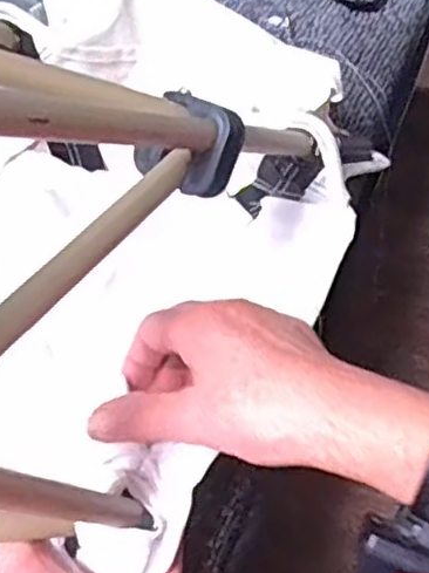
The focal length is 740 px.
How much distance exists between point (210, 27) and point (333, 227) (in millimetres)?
163

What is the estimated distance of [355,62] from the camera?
0.605 meters

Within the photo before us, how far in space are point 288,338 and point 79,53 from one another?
25.5 cm

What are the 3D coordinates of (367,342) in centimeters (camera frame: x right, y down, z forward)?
(18.0, 6.6, 86.5)

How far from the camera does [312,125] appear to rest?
416 millimetres

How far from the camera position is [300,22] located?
2.077ft

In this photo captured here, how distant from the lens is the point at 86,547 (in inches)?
14.62

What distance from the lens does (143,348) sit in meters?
0.381

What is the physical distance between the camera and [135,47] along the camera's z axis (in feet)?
1.667

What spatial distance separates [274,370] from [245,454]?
3.8cm

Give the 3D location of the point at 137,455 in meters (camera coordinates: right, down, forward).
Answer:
(-0.037, 0.083, 0.377)

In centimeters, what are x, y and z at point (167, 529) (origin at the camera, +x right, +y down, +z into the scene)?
(-2.2, 11.6, 36.6)

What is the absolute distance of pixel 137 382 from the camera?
1.265 feet

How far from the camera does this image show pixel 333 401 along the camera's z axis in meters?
0.303

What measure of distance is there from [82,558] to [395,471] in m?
0.165

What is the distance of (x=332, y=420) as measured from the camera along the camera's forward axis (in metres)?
0.299

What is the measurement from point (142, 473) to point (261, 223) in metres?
0.183
